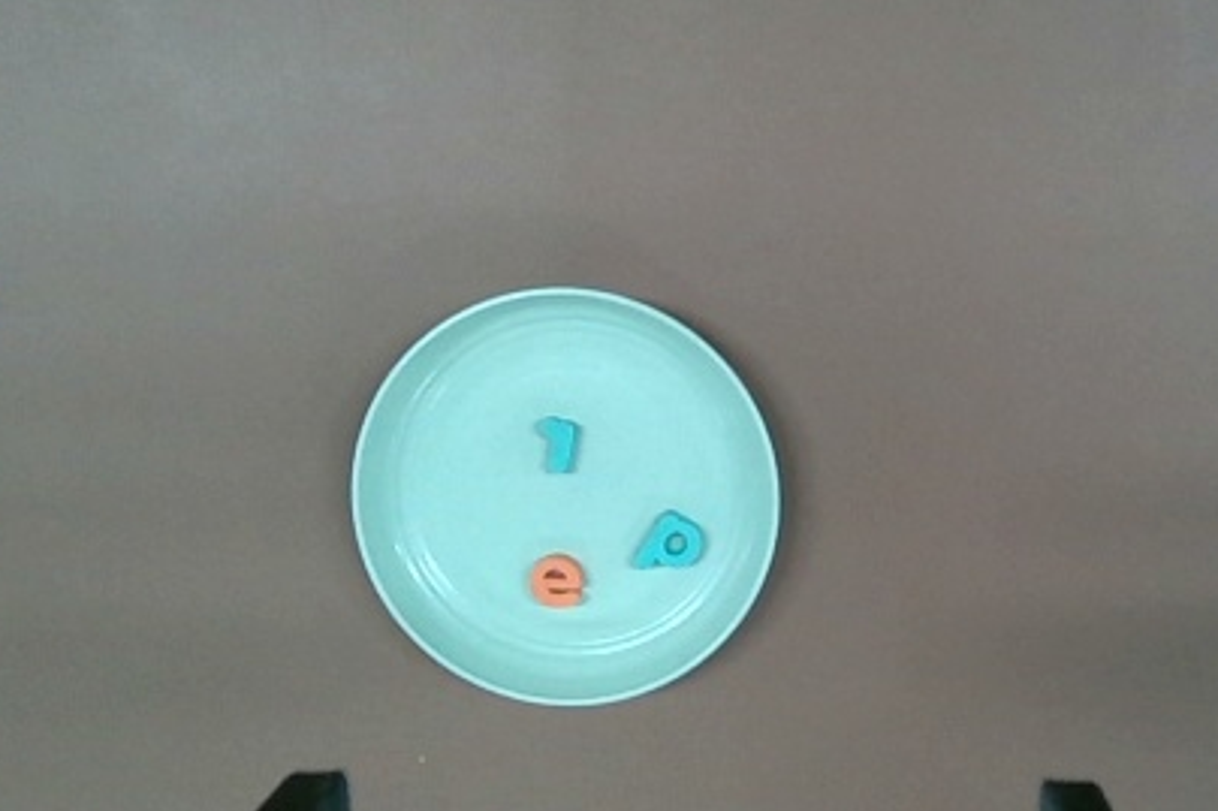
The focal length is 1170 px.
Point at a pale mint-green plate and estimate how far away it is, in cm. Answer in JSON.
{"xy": [556, 420], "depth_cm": 55.4}
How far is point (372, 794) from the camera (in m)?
0.59
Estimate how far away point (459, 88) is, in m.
0.54
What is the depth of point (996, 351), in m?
0.56
